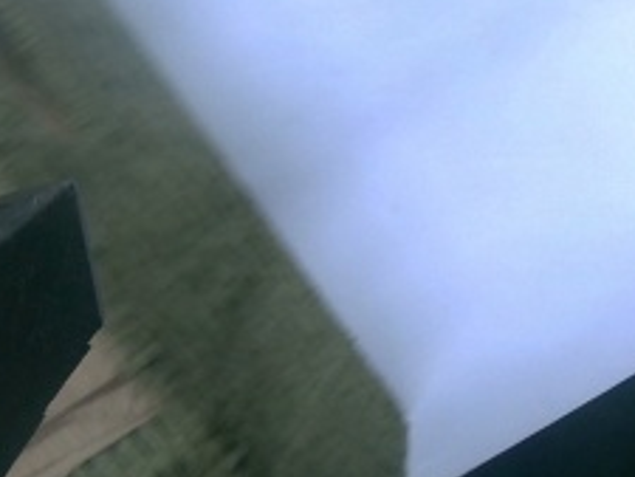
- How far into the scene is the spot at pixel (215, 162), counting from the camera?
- Close to 24.2cm.
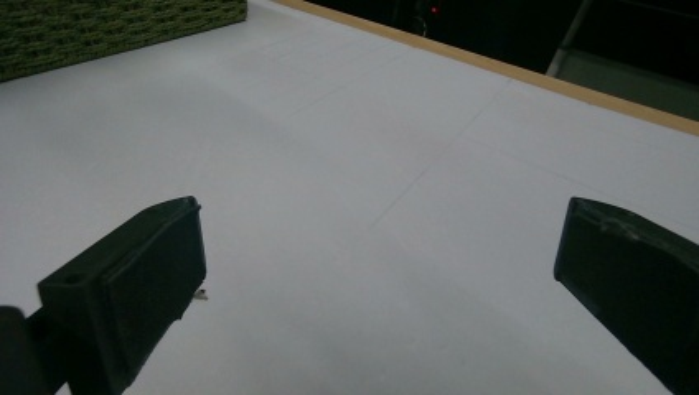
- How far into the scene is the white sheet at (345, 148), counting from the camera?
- Close to 27.1cm.
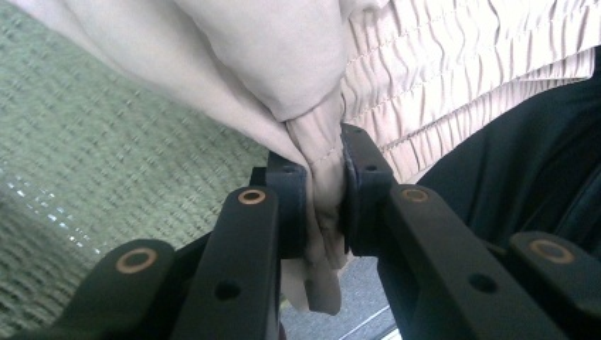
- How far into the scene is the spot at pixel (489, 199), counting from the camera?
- Close to 37.6cm.
